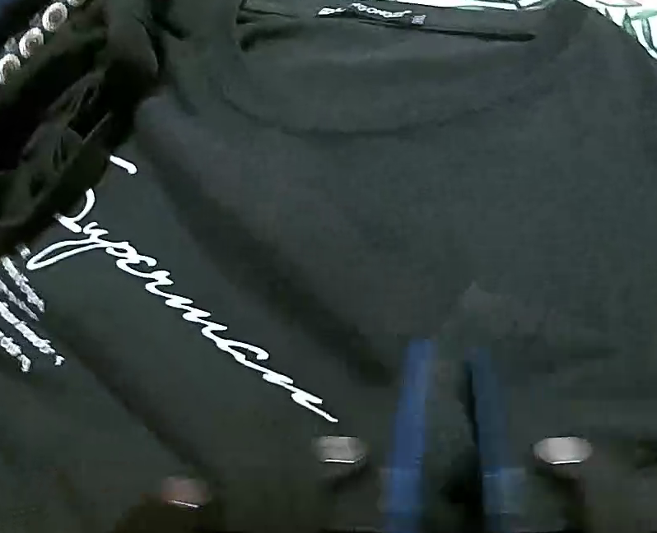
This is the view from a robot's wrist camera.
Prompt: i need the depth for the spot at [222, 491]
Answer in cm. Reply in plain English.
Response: The spot at [222, 491] lies at roughly 7.4 cm from the camera.

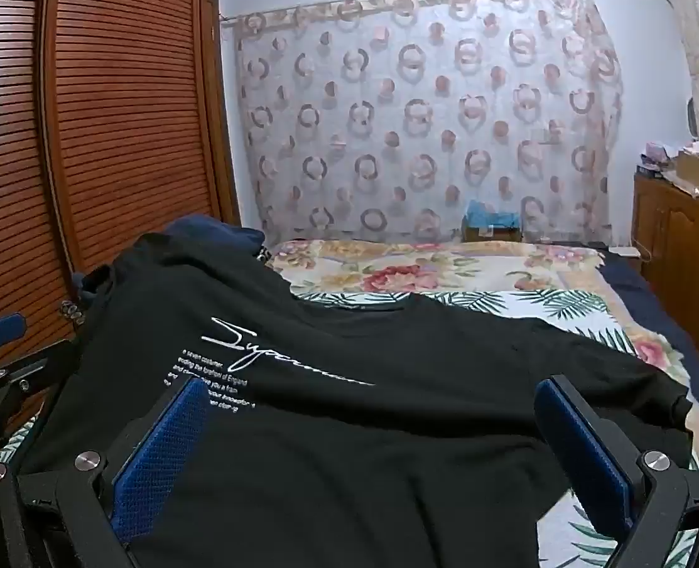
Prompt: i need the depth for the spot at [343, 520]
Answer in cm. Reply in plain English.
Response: The spot at [343, 520] lies at roughly 22.5 cm from the camera.

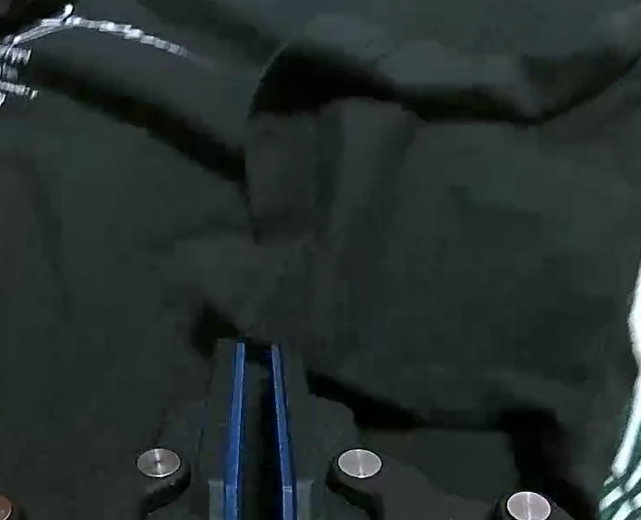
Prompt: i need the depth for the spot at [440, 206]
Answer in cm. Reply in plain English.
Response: The spot at [440, 206] lies at roughly 15.2 cm from the camera.

